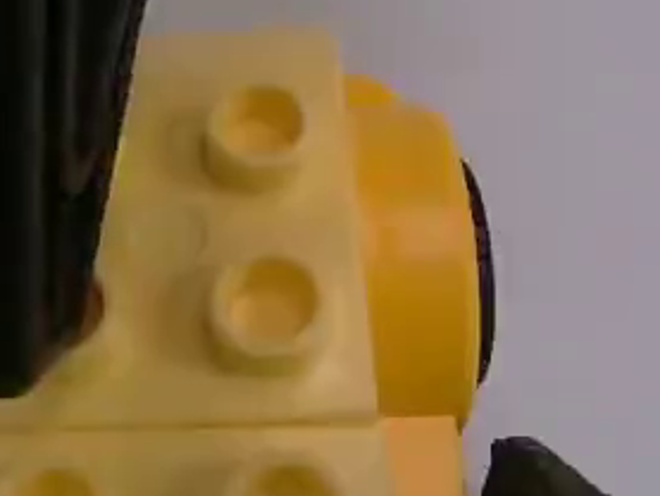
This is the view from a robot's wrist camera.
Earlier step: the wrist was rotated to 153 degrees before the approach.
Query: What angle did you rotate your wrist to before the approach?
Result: I rotated my wrist to 153 degrees.
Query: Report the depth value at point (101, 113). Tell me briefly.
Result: Point (101, 113) is at a depth of 61 mm.
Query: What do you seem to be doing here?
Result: Handling or assembling toy building blocks.
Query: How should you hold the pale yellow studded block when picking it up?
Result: Grip its flat sides gently but firmly.
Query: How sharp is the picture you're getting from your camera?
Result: It is rather soft and slightly blurry, with little fine detail.
